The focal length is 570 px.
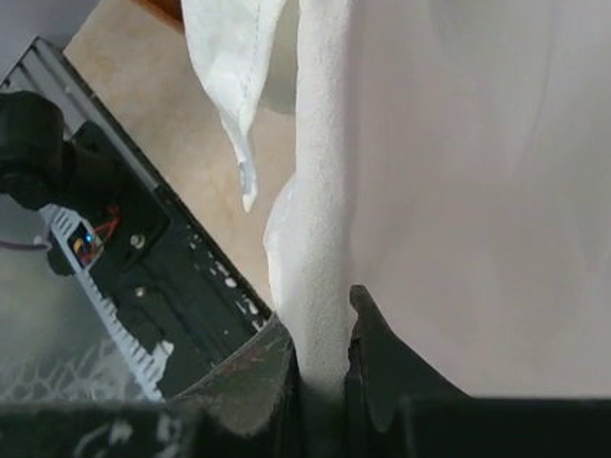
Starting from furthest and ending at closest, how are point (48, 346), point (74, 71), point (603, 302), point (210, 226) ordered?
point (74, 71)
point (48, 346)
point (210, 226)
point (603, 302)

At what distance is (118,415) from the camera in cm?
3.4

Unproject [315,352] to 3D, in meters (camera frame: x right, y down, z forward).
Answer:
(0.002, 0.020, 0.093)

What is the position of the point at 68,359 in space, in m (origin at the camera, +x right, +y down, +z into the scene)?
(-0.231, 0.128, 0.571)

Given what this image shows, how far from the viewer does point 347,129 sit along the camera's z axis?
10.8cm

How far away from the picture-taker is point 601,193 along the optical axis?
0.321 meters

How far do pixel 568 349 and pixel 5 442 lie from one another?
0.327 meters

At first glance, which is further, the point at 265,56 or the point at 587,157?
the point at 587,157

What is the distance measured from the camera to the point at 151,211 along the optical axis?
0.565 m

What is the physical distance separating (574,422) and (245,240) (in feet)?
1.561

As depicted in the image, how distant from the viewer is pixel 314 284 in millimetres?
100

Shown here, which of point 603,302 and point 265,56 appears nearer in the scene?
point 265,56

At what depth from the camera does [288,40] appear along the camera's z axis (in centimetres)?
12.7

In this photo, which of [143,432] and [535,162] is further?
[535,162]

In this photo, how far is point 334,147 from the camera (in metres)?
0.106

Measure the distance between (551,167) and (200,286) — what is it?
1.041 feet

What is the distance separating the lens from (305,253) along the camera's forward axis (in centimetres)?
10.1

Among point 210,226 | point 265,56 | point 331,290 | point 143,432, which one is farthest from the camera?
point 210,226

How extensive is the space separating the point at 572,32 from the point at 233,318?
336 mm

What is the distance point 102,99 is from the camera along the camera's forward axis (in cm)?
66.9

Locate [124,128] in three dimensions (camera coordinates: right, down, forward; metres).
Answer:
(-0.199, -0.112, 0.633)

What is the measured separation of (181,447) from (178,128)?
57.9 cm

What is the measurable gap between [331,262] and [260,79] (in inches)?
2.28
